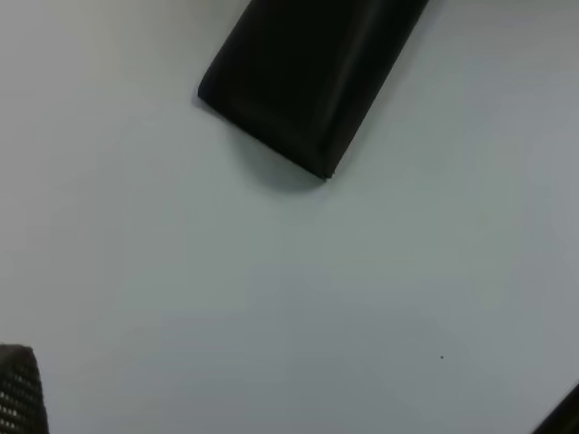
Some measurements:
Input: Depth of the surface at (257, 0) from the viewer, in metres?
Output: 0.34 metres from the camera.
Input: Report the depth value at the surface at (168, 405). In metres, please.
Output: 0.32 metres.
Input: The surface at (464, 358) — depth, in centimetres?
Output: Looks like 32 centimetres.
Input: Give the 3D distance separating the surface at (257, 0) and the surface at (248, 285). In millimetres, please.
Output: It's about 119 millimetres.
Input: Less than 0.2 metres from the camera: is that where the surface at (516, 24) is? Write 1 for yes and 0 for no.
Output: 0
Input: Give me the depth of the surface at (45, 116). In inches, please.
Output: Roughly 14 inches.
